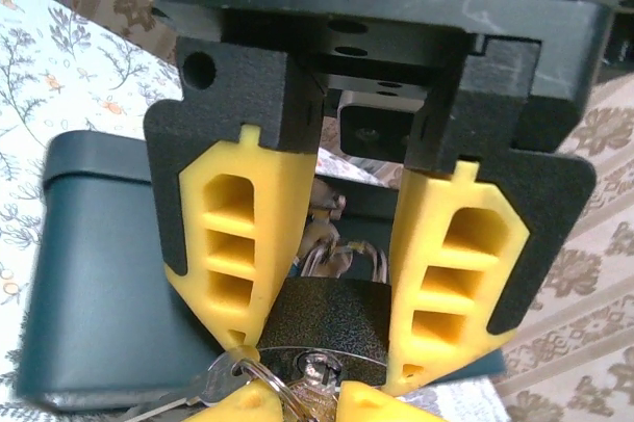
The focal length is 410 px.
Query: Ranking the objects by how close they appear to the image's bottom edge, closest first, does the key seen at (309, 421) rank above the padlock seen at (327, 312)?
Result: yes
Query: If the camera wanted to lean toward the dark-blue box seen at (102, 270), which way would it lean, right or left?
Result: left
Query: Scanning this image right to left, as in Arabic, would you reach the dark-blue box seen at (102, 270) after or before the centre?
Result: after
